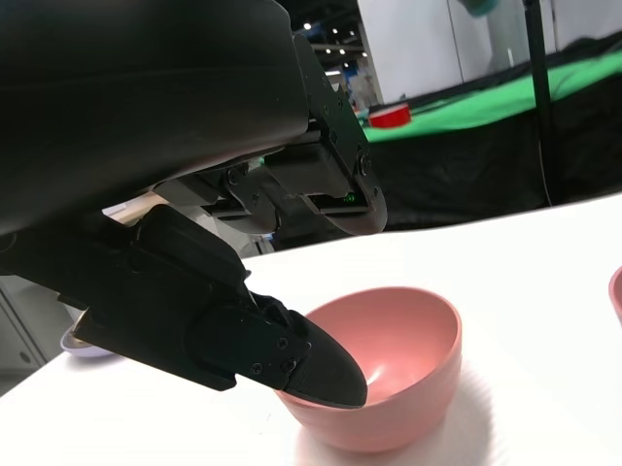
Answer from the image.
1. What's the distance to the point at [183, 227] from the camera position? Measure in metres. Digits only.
0.087
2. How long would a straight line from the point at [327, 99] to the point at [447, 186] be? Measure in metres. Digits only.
0.751
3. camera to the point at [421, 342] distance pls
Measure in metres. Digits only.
0.250
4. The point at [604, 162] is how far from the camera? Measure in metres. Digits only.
0.698
